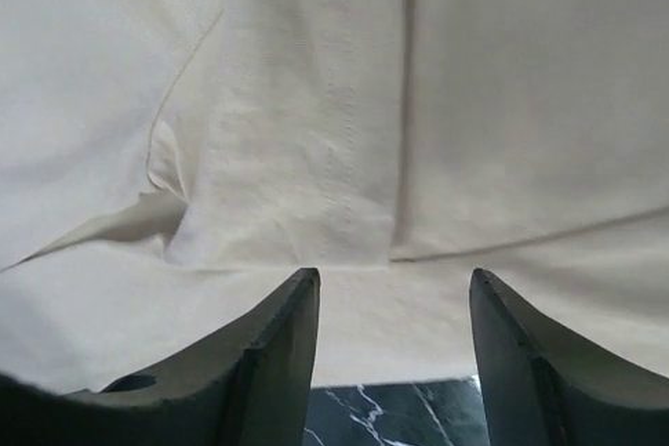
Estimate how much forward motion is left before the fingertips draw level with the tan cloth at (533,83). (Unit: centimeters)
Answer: 3.9
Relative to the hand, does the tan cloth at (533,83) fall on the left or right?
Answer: right
